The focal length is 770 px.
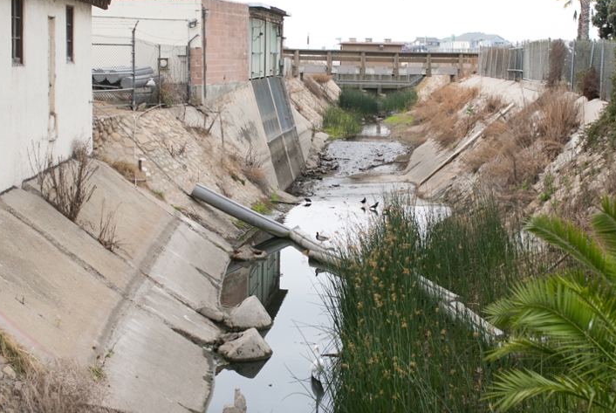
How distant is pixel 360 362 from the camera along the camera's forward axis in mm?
6376

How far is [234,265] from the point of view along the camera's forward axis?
14325 mm

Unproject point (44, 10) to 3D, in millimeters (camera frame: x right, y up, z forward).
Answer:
(-4023, 2994, 11715)

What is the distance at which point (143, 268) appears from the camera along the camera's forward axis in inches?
439

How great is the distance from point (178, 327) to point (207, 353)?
542 mm

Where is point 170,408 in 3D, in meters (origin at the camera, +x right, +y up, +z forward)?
(-1.37, -2.01, 7.72)

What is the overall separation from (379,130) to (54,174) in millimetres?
30380

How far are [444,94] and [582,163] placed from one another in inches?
900

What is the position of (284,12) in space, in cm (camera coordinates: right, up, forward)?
(-96, 779, 3065)

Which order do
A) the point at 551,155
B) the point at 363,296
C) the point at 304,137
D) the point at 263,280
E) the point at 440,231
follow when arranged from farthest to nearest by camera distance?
the point at 304,137, the point at 551,155, the point at 263,280, the point at 440,231, the point at 363,296

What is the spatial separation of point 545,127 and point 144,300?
35.8 ft

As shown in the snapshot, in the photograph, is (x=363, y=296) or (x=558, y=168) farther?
(x=558, y=168)

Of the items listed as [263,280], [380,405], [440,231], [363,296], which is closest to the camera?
[380,405]

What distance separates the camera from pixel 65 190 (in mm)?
10759

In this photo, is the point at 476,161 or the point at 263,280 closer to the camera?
the point at 263,280

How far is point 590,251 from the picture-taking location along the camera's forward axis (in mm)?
5549

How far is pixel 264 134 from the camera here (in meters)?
24.1

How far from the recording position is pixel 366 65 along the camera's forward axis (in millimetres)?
50042

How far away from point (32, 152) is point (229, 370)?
441cm

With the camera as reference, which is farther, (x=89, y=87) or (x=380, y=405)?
(x=89, y=87)

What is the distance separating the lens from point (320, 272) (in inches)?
564

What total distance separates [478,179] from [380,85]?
3528 cm

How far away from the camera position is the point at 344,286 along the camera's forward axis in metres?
9.39
